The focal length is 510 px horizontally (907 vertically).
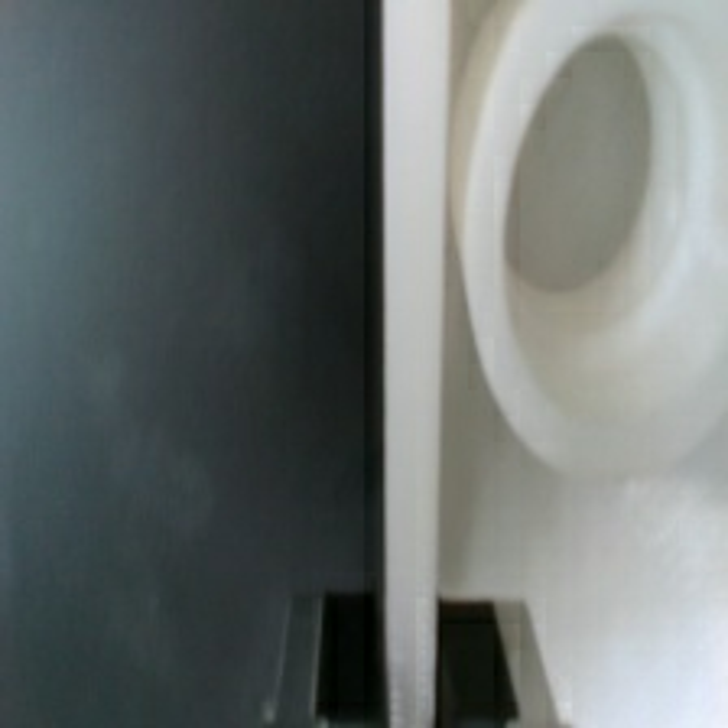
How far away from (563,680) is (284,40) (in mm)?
106

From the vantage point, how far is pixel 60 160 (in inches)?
3.63

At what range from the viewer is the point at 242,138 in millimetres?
88

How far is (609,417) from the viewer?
0.337ft

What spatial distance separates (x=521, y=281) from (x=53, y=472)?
0.325ft

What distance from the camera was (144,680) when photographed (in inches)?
4.55

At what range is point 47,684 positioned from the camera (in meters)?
0.119

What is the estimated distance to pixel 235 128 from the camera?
0.088 metres

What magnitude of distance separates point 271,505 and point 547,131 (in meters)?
0.068

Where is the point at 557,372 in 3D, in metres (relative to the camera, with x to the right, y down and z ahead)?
(0.038, 0.002, 0.104)

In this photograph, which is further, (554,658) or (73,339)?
(554,658)

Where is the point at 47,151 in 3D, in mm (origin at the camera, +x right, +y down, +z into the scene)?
(-58, -21, 92)

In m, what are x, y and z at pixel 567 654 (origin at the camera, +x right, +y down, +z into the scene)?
(0.049, 0.041, 0.127)

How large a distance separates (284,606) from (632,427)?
0.073 meters

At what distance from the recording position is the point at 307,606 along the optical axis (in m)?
0.105

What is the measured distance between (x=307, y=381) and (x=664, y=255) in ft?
0.235

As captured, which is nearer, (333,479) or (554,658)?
(333,479)

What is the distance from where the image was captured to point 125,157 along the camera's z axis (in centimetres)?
9.1

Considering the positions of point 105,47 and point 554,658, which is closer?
point 105,47

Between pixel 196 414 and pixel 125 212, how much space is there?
24 millimetres

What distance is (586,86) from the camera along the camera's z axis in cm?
9.7
